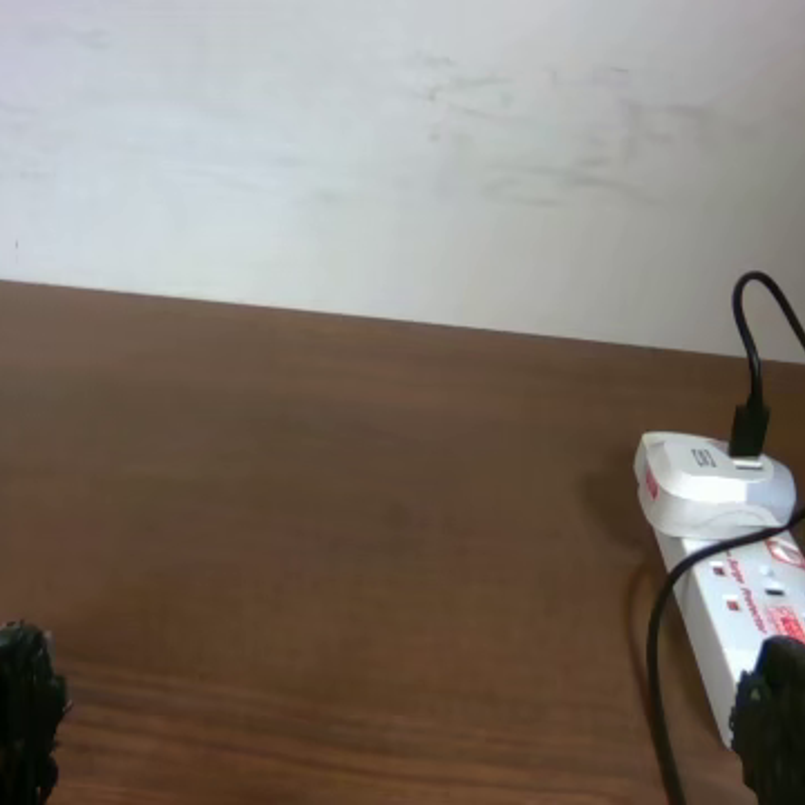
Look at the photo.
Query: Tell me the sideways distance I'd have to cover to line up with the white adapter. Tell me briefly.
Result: 0.145 m right, more or less.
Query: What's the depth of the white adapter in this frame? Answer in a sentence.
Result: It's roughly 0.346 m from the lens.
